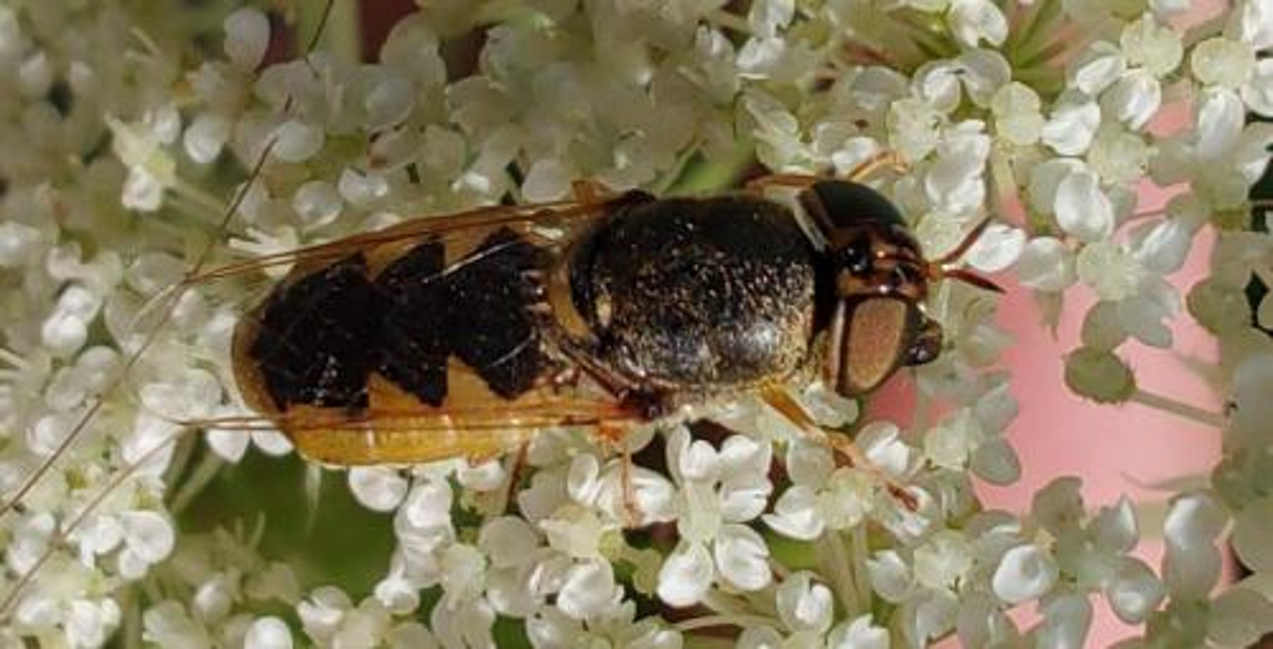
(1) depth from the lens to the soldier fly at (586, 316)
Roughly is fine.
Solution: 7 centimeters
